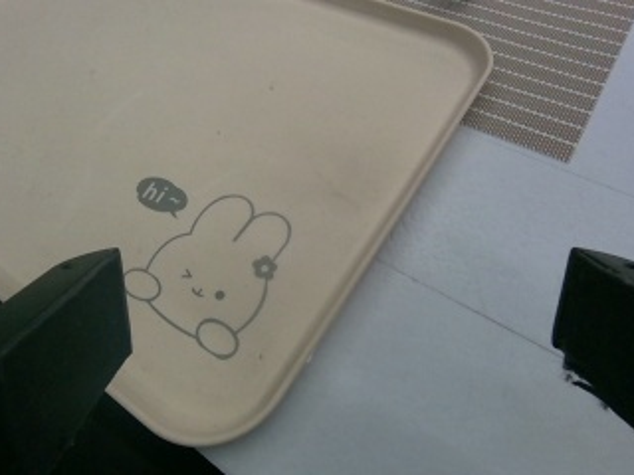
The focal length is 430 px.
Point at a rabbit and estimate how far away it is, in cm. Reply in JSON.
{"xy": [203, 284], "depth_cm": 20.0}
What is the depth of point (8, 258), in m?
0.217
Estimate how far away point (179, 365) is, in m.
0.183
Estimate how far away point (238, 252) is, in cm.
20.7
